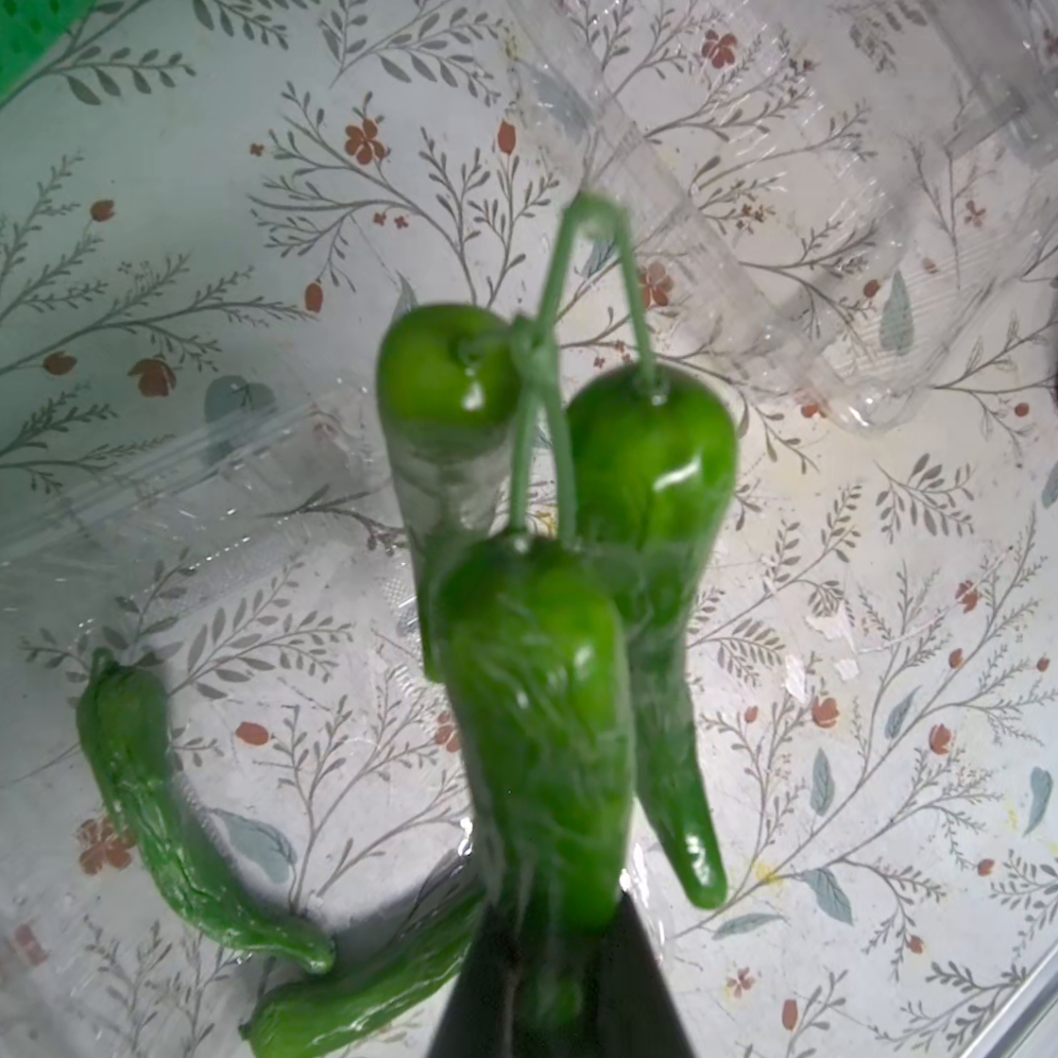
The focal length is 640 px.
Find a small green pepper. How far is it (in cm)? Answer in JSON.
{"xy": [123, 710], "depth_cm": 16.8}
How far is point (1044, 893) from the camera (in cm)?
27.6
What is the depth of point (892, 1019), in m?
0.26
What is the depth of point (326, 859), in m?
0.20
